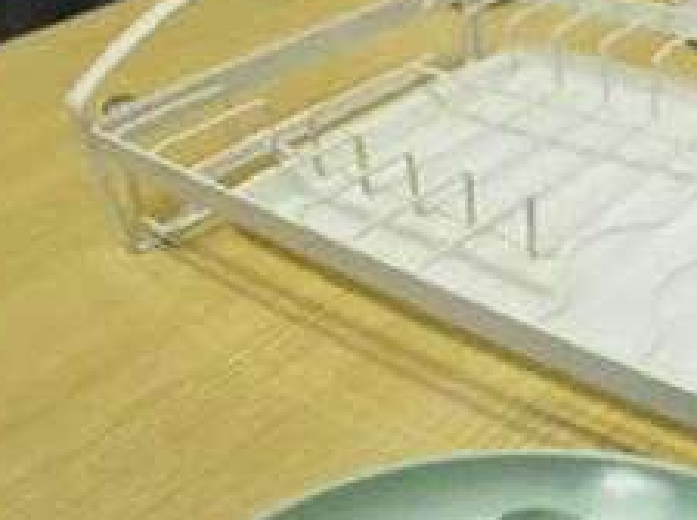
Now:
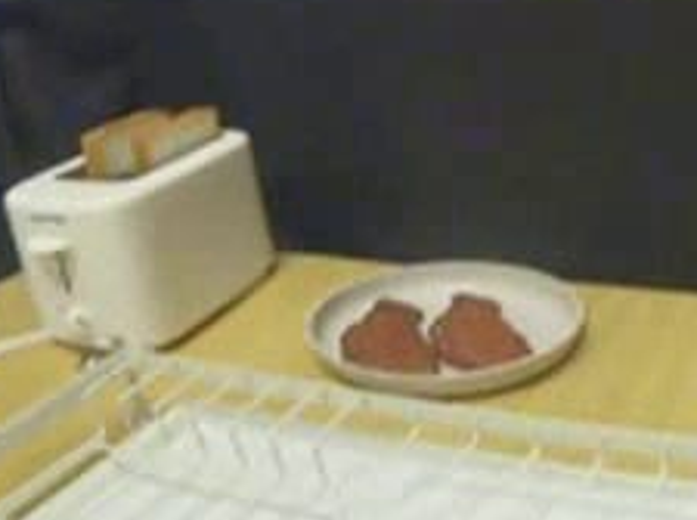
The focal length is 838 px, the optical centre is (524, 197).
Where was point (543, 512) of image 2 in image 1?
out of view
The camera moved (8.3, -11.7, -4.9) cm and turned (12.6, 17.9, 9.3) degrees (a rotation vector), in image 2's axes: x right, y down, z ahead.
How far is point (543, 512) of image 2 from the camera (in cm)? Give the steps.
Match in image 1: out of view, so can't triangulate
Depth by eye ≈ 49.3 cm
